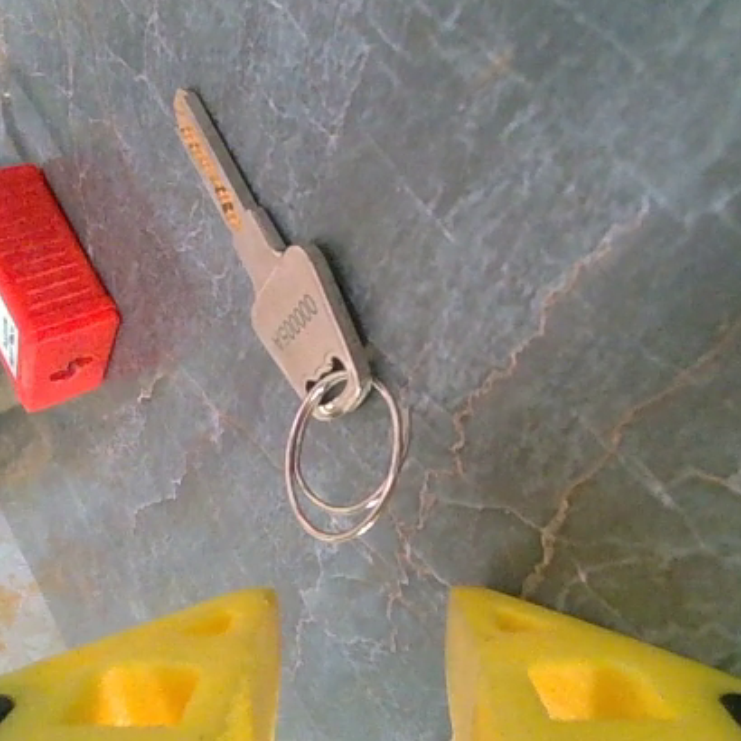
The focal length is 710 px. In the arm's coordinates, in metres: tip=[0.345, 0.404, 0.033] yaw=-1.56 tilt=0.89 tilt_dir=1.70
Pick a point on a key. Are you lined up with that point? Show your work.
Key: at (264, 262)
Where the gripper would land if lowered vertically: (428, 577)
Gap right in the picture: about -0.032 m
Gap up in the picture: about 0.038 m
Picture right, in the arm's axes = (cos(yaw), sin(yaw)) = (cos(-1.56), sin(-1.56)) = (0.011, -1.000)
Picture up, in the arm's axes = (-sin(yaw), cos(yaw)) = (1.000, 0.011)
Move = gap right * picture right + gap up * picture up = -0.032 * (0.011, -1.000) + 0.038 * (1.000, 0.011) = (0.038, 0.032) m
Goal = tip + move = (0.345, 0.404) + (0.038, 0.032) = (0.383, 0.436) m
Length of the move = sqrt(0.038^2 + 0.032^2) = 0.050 m
Lined up (within 0.02 m)? 0.050 >= 0.02, so no
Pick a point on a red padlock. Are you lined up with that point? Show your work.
Red padlock: at (29, 281)
Where the gripper would land if lowered vertically: (428, 577)
Gap right in the picture: about -0.104 m
Gap up in the picture: about 0.014 m
Picture right, in the arm's axes = (cos(yaw), sin(yaw)) = (cos(-1.56), sin(-1.56)) = (0.011, -1.000)
Picture up, in the arm's axes = (-sin(yaw), cos(yaw)) = (1.000, 0.011)
Move = gap right * picture right + gap up * picture up = -0.104 * (0.011, -1.000) + 0.014 * (1.000, 0.011) = (0.013, 0.104) m
Goal = tip + move = (0.345, 0.404) + (0.013, 0.104) = (0.358, 0.508) m
Length of the move = sqrt(0.013^2 + 0.104^2) = 0.105 m
Lined up (within 0.02 m)? 0.105 >= 0.02, so no
